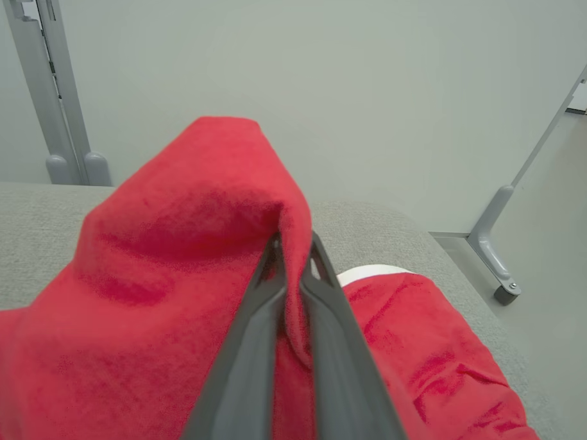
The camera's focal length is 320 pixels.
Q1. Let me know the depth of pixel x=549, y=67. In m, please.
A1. Approx. 0.612 meters.

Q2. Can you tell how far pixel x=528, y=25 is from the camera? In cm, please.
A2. Approx. 55.7 centimeters.

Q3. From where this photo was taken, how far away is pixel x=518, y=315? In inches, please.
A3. Approx. 38.0 inches.

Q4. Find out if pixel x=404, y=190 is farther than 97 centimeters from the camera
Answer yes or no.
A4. No.

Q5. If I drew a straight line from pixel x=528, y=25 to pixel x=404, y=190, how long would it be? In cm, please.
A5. Approx. 37.9 centimeters.

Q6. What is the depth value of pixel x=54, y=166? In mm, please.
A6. Approx. 590 millimeters.

